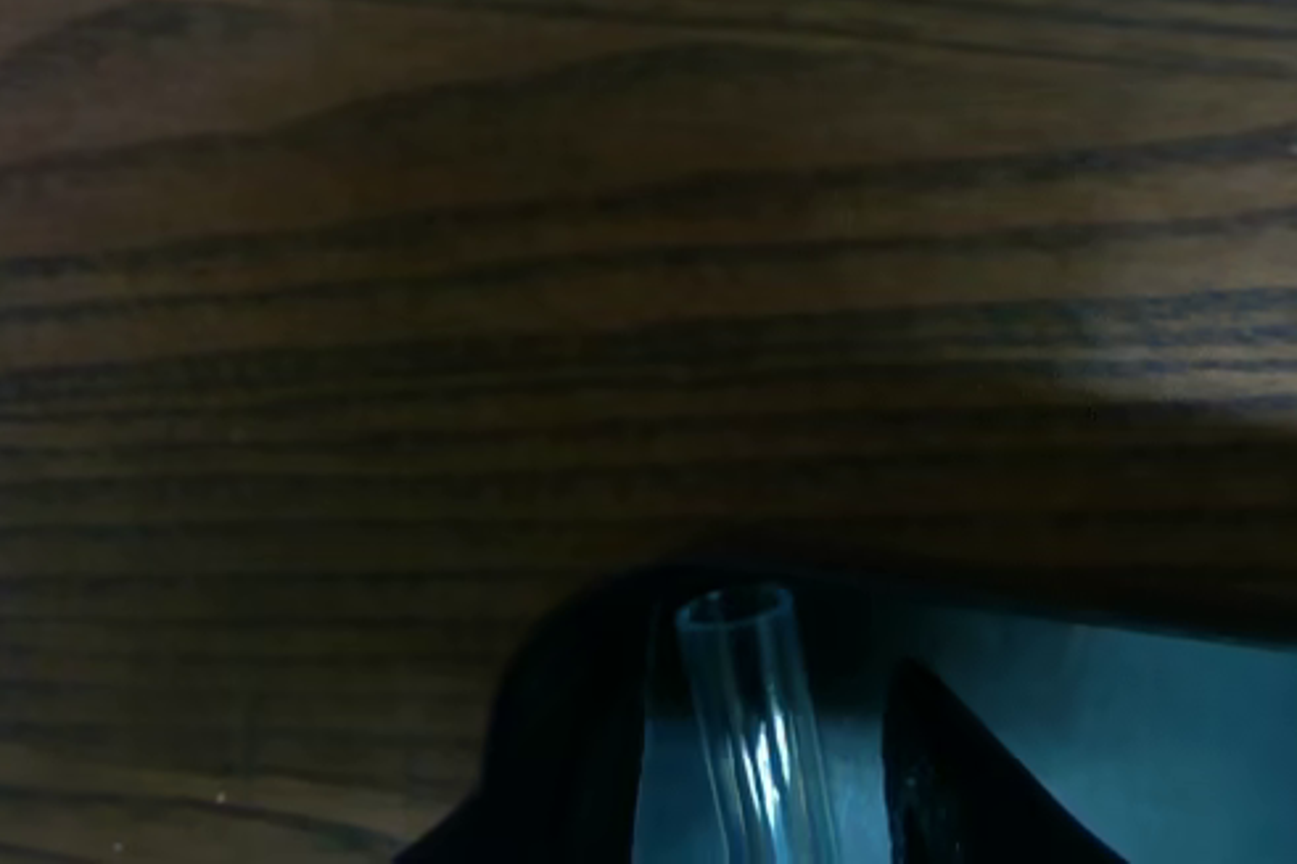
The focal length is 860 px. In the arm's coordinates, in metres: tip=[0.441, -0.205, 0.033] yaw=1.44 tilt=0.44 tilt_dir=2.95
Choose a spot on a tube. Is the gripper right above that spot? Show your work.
Tube: at (738, 638)
Spot straight below the gripper: (761, 630)
Error right in the image ≈ -0.003 m
Error up in the image ≈ -0.001 m
Image right, in the arm's axes = (cos(yaw), sin(yaw)) = (cos(1.44), sin(1.44)) = (0.130, 0.991)
Image up, in the arm's axes = (-sin(yaw), cos(yaw)) = (-0.991, 0.130)
Move = error right × image right + error up × image up = -0.003 × (0.130, 0.991) + (-0.001) × (-0.991, 0.130) = (0.001, -0.003) m
New position = tip + move = (0.441, -0.205) + (0.001, -0.003) = (0.442, -0.208) m
Length of the move = √(0.001² + (-0.003)²) = 0.003 m
Lined up (within 0.02 m)? 0.003 < 0.02, so yes
